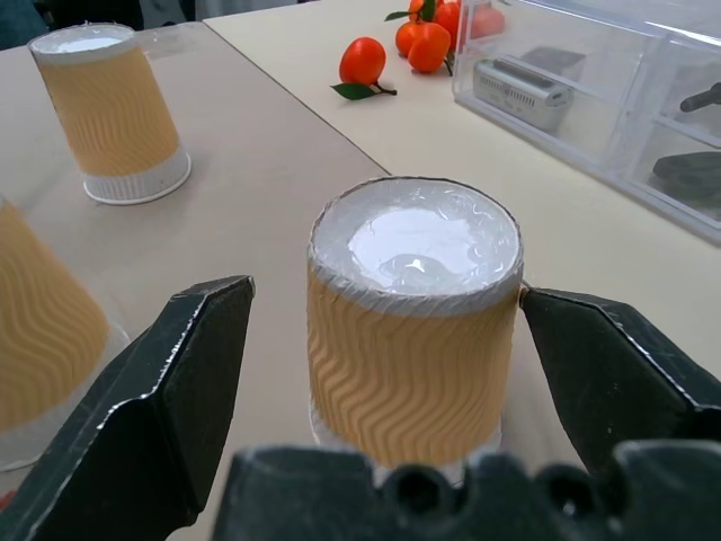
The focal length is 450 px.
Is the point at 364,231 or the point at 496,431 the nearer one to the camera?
the point at 364,231

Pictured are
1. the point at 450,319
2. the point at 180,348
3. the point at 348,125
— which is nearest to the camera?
the point at 180,348

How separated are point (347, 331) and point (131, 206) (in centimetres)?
21.5

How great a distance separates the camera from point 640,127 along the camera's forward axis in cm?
25.2

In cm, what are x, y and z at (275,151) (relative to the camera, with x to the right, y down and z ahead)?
(-5.7, -8.4, 31.9)

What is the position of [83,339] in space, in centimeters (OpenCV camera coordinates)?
(-9.8, 2.6, 16.0)

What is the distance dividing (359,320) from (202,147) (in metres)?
0.269

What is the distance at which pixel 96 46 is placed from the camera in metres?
0.225

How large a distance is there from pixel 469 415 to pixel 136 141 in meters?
0.234

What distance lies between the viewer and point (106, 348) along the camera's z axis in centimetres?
17.5

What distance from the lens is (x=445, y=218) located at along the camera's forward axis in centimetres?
11.4

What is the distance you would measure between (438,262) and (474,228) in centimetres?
1.6

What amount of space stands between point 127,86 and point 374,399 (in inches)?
8.76

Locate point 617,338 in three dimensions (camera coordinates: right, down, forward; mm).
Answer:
(42, 11, 70)

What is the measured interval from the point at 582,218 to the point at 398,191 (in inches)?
6.96

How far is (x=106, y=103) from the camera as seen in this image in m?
0.236

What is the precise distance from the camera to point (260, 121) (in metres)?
0.359

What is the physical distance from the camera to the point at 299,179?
288mm

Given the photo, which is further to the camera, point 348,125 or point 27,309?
point 348,125

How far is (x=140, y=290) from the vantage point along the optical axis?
0.698 feet

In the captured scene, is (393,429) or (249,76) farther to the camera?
(249,76)

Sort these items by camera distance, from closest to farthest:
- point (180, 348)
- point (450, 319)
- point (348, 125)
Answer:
point (180, 348) < point (450, 319) < point (348, 125)

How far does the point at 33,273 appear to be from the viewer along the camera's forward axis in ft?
0.463
